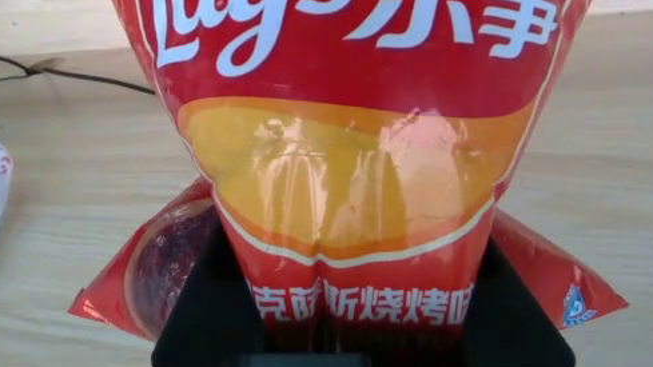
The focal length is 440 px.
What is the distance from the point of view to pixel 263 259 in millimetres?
66

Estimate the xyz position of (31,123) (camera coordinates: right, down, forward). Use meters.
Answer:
(-0.282, -0.057, 0.394)

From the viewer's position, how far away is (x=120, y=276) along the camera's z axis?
0.095 m

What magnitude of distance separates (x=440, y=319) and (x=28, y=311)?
0.255 metres

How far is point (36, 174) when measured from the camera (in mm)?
333

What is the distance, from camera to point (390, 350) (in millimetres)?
72

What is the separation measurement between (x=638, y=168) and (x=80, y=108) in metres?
0.447

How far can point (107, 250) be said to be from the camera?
26.4 centimetres

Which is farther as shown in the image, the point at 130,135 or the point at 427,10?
the point at 130,135

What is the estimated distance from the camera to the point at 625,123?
11.43 inches

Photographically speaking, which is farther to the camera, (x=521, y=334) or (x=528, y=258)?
(x=528, y=258)

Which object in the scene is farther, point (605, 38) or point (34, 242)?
point (605, 38)

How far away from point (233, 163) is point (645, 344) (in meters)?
0.203

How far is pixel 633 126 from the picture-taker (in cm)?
28.7

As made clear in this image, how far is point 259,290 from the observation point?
69 mm

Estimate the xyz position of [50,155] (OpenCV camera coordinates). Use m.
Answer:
(-0.232, -0.023, 0.349)

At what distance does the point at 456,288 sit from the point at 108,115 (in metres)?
0.391
